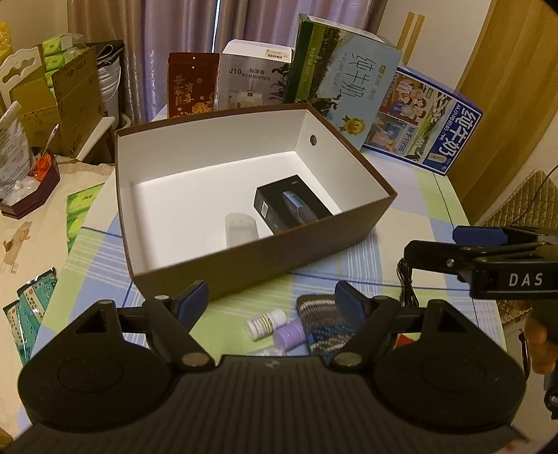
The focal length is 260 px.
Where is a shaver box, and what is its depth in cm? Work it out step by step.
Position in the image: (285, 204)
Edge pixels: (258, 213), (315, 194)
Apparent span = sqrt((315 - 258)^2 + (213 - 194)^2) = 60 px
Physical span: about 9.4 cm
Distance = focal length * physical span / apparent span = 260 * 9.4 / 60 = 40.7 cm
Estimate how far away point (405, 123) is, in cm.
53.5
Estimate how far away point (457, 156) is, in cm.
55.8
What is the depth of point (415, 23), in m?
0.645
